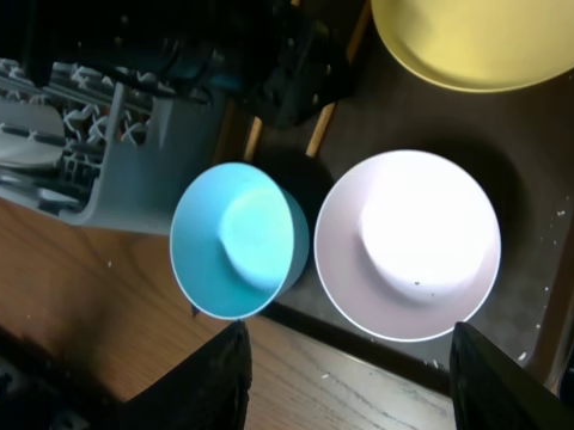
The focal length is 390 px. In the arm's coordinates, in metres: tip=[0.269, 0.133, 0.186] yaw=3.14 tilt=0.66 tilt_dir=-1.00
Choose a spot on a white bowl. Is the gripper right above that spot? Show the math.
White bowl: pixel (409, 233)
Spot straight below the gripper: (453, 293)
Gap right in the picture ≈ -0.031 m
Gap up in the picture ≈ 0.042 m
Picture right, in the arm's axes = (cos(yaw), sin(yaw)) = (cos(3.14), sin(3.14)) = (-1.000, 0.002)
Picture up, in the arm's axes = (-sin(yaw), cos(yaw)) = (-0.002, -1.000)
Move = gap right × picture right + gap up × picture up = -0.031 × (-1.000, 0.002) + 0.042 × (-0.002, -1.000) = (0.031, -0.042) m
Target = tip + move = (0.269, 0.133) + (0.031, -0.042) = (0.300, 0.091) m
Distance to move = √(0.031² + (-0.042)²) = 0.052 m
Lined up (within 0.02 m)? 0.052 ≥ 0.02, so no
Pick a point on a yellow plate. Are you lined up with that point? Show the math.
Yellow plate: pixel (477, 45)
Spot straight below the gripper: (453, 293)
Gap right in the picture ≈ 0.022 m
Gap up in the picture ≈ 0.176 m
Picture right, in the arm's axes = (cos(yaw), sin(yaw)) = (cos(3.14), sin(3.14)) = (-1.000, 0.002)
Picture up, in the arm's axes = (-sin(yaw), cos(yaw)) = (-0.002, -1.000)
Move = gap right × picture right + gap up × picture up = 0.022 × (-1.000, 0.002) + 0.176 × (-0.002, -1.000) = (-0.022, -0.176) m
Target = tip + move = (0.269, 0.133) + (-0.022, -0.176) = (0.247, -0.043) m
Distance to move = √((-0.022)² + (-0.176)²) = 0.177 m
Lined up (within 0.02 m)? 0.177 ≥ 0.02, so no
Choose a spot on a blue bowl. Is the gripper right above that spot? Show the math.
Blue bowl: pixel (238, 226)
Spot straight below the gripper: (453, 293)
Gap right in the picture ≈ -0.188 m
Gap up in the picture ≈ 0.052 m
Picture right, in the arm's axes = (cos(yaw), sin(yaw)) = (cos(3.14), sin(3.14)) = (-1.000, 0.002)
Picture up, in the arm's axes = (-sin(yaw), cos(yaw)) = (-0.002, -1.000)
Move = gap right × picture right + gap up × picture up = -0.188 × (-1.000, 0.002) + 0.052 × (-0.002, -1.000) = (0.188, -0.052) m
Target = tip + move = (0.269, 0.133) + (0.188, -0.052) = (0.457, 0.081) m
Distance to move = √(0.188² + (-0.052)²) = 0.195 m
Lined up (within 0.02 m)? 0.195 ≥ 0.02, so no
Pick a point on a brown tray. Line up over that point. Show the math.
Brown tray: pixel (538, 139)
Spot straight below the gripper: (453, 293)
Gap right in the picture ≈ 0.058 m
Gap up in the picture ≈ 0.104 m
Picture right, in the arm's axes = (cos(yaw), sin(yaw)) = (cos(3.14), sin(3.14)) = (-1.000, 0.002)
Picture up, in the arm's axes = (-sin(yaw), cos(yaw)) = (-0.002, -1.000)
Move = gap right × picture right + gap up × picture up = 0.058 × (-1.000, 0.002) + 0.104 × (-0.002, -1.000) = (-0.058, -0.104) m
Target = tip + move = (0.269, 0.133) + (-0.058, -0.104) = (0.211, 0.029) m
Distance to move = √((-0.058)² + (-0.104)²) = 0.119 m
Lined up already (within 0.02 m)? 0.119 ≥ 0.02, so no
